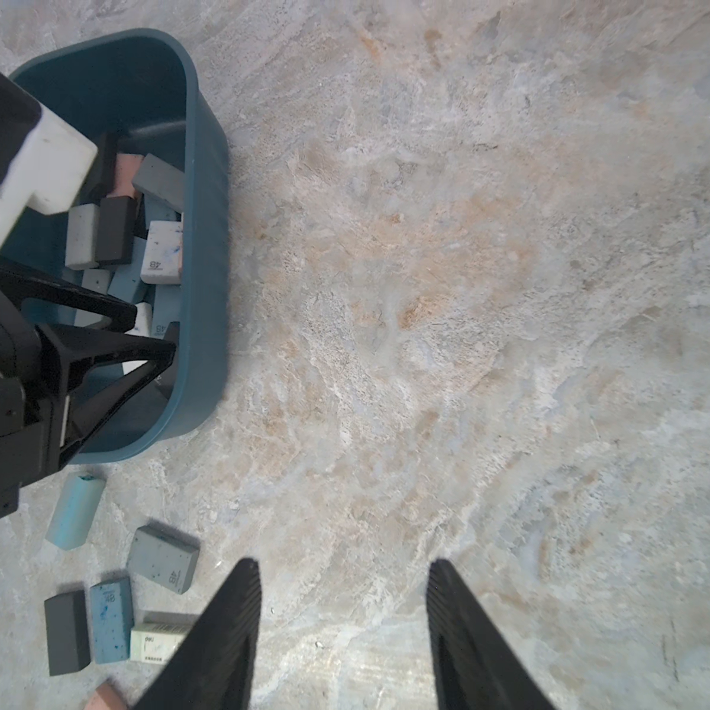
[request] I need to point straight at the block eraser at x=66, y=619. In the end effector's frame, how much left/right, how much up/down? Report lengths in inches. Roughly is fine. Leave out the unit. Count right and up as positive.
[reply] -7, -7
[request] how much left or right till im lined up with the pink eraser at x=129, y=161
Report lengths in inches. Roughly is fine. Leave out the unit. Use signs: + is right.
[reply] -6
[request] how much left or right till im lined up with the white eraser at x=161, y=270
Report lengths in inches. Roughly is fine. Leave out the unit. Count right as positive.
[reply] -5
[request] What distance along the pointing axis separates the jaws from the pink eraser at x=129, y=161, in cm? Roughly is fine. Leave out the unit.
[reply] 26
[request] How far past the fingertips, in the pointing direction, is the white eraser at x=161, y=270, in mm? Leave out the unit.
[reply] 198
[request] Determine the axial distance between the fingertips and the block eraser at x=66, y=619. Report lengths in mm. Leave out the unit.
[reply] 100
